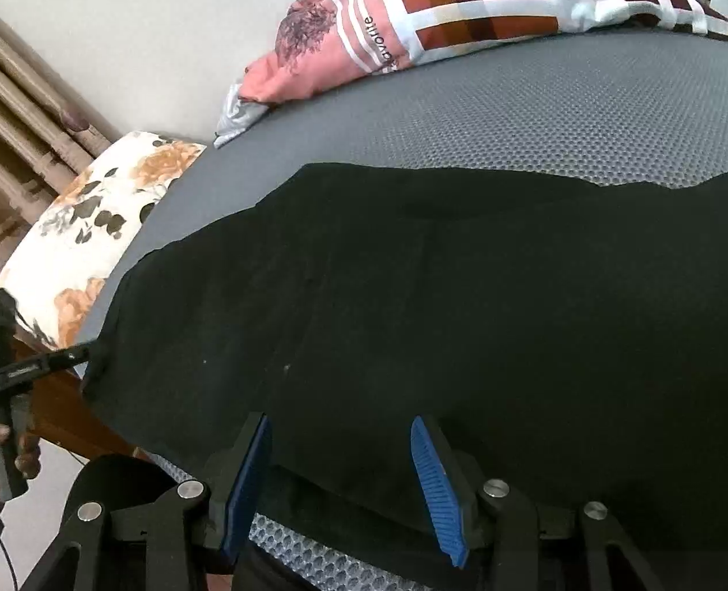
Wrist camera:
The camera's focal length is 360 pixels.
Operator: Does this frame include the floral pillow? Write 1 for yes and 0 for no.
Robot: 1
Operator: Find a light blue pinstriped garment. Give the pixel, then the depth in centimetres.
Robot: Not in the image.
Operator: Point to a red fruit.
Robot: Not visible.
